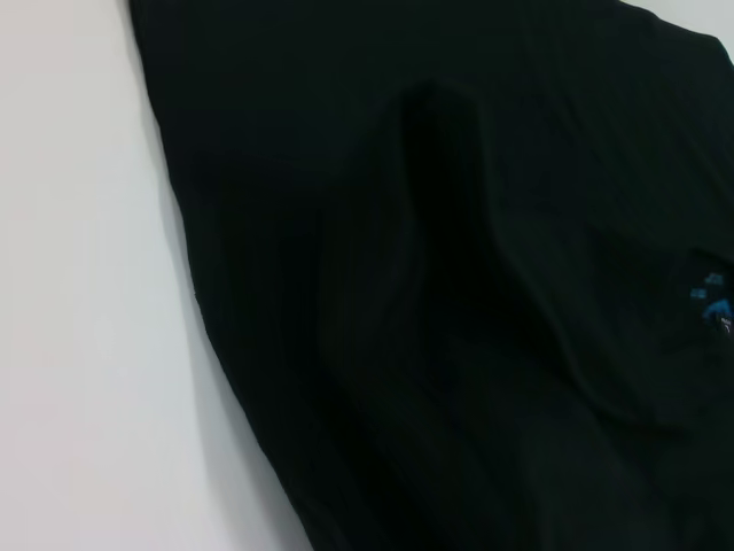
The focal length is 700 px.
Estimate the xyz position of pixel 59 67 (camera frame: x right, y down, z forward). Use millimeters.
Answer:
(-103, -73, 243)

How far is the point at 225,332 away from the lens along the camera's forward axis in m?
0.222

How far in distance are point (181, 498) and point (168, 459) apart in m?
0.011

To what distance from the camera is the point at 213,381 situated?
210 mm

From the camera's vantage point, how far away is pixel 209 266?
0.759ft

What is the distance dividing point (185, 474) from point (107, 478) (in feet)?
0.066

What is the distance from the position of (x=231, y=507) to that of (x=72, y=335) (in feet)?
0.212

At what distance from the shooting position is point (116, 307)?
8.11 inches

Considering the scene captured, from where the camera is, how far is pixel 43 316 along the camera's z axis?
194mm

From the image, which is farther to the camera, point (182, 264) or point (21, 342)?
point (182, 264)

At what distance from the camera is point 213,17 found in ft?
0.944

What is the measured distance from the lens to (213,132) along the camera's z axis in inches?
10.26

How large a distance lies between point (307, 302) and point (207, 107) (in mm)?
86

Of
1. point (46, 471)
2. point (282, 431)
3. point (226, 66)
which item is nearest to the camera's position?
point (46, 471)

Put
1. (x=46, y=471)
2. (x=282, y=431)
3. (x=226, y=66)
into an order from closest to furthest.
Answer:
(x=46, y=471) < (x=282, y=431) < (x=226, y=66)

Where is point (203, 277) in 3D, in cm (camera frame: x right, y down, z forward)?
(-5.1, -0.1, 22.8)

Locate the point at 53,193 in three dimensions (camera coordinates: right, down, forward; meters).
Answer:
(-0.093, -0.026, 0.216)

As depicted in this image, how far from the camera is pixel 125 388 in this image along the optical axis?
7.67 inches

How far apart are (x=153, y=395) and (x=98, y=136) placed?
0.308 feet

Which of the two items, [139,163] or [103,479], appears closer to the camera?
[103,479]

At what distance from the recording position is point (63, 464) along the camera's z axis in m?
0.177

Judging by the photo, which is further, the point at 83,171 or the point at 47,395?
the point at 83,171
